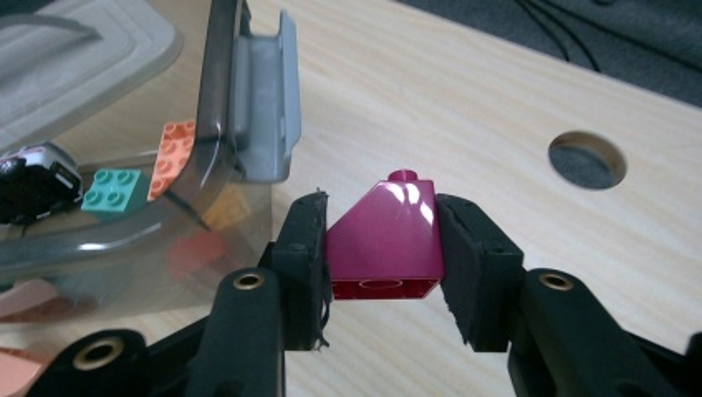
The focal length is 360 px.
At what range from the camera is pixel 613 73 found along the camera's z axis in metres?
1.110

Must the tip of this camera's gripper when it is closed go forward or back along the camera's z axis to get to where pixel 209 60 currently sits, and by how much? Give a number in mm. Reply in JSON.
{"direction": "forward", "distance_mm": 24}

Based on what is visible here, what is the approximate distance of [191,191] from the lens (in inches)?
4.19

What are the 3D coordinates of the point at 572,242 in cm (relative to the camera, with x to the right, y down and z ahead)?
(13.7, 2.7, 22.0)

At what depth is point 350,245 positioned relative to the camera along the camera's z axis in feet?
0.320

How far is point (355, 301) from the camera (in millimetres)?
214

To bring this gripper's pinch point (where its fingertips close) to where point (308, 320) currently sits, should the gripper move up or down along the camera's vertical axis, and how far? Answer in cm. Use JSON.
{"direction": "down", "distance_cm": 1.8}

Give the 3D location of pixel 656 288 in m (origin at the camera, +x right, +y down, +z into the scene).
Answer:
(0.174, 0.052, 0.203)

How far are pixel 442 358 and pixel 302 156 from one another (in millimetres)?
165

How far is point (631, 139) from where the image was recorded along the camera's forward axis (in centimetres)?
25.3

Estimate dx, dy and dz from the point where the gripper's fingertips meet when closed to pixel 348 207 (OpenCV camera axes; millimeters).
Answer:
(-10, 0, 133)

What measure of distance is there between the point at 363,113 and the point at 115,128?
0.209 metres

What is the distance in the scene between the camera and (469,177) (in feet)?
0.817

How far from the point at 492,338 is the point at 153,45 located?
15.03 inches

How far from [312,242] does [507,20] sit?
146.8cm

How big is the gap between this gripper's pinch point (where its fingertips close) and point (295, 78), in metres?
0.077

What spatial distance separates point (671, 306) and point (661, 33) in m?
1.420

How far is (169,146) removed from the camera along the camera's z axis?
0.248 m

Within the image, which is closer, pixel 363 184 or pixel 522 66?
pixel 363 184

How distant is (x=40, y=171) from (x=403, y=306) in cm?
24.6

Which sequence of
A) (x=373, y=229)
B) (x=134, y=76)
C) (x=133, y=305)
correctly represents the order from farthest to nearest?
1. (x=134, y=76)
2. (x=133, y=305)
3. (x=373, y=229)

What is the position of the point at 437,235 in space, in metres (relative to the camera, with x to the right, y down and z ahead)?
(0.024, 0.010, 0.097)

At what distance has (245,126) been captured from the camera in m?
0.141

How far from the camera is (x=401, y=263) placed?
0.306 feet

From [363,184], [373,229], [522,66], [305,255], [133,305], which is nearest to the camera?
[305,255]

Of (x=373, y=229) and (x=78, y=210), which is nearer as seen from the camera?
(x=373, y=229)
